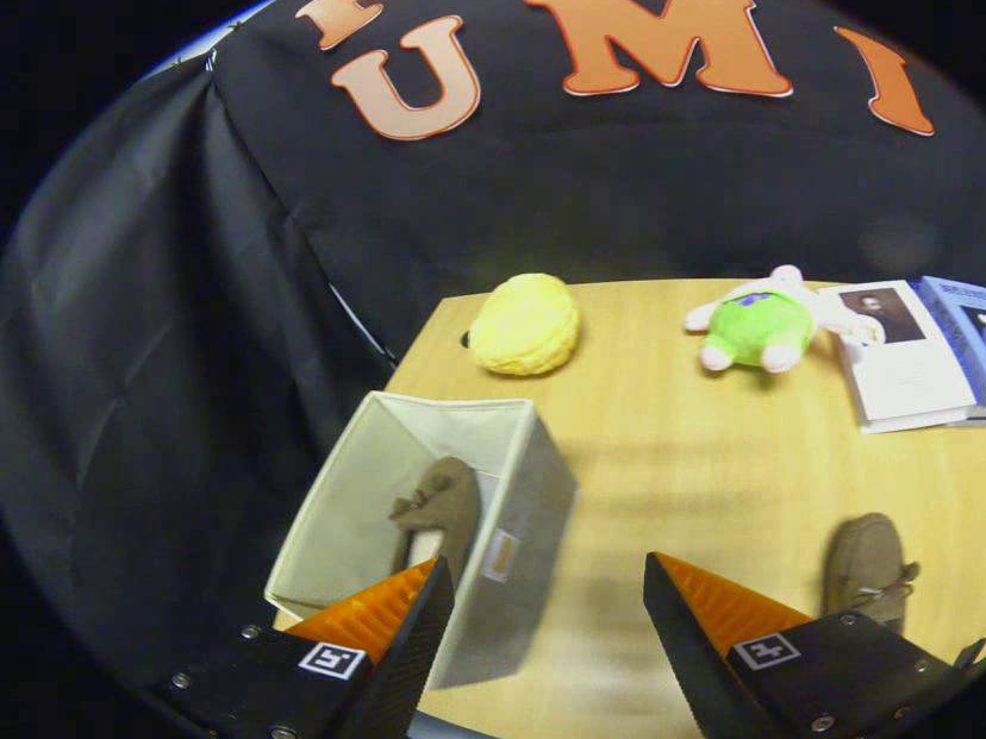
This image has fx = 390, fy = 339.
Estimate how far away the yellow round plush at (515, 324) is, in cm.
51.9
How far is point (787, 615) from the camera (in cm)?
7.9
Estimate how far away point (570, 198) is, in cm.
59.2
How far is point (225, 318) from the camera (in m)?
0.614
